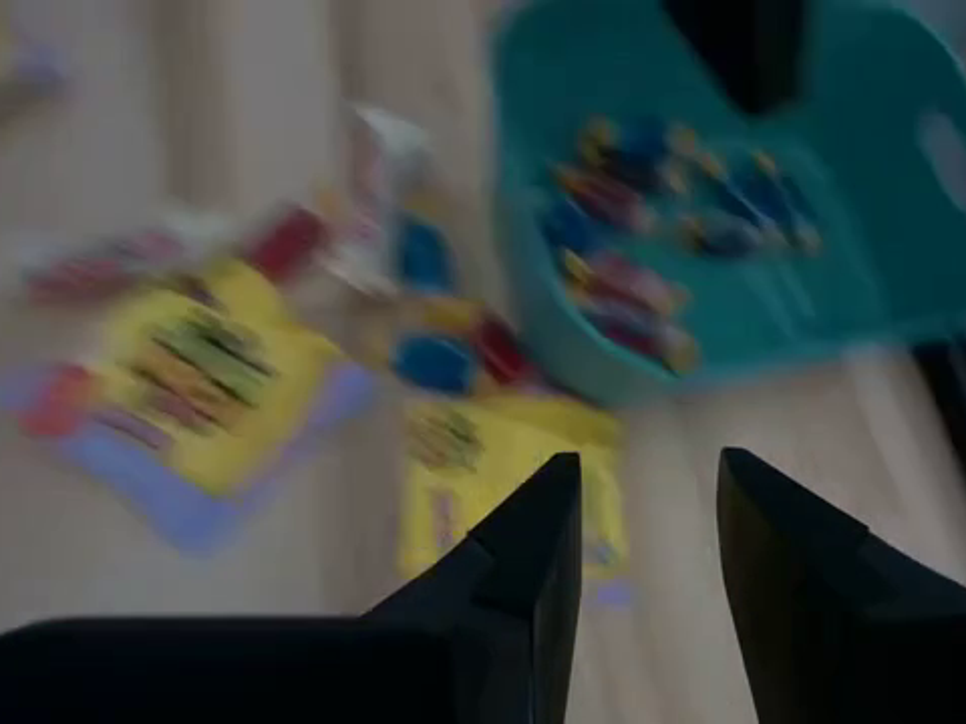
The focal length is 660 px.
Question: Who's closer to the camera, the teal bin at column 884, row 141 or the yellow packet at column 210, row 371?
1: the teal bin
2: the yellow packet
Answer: 2

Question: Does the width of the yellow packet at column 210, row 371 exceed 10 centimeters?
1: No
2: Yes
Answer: 1

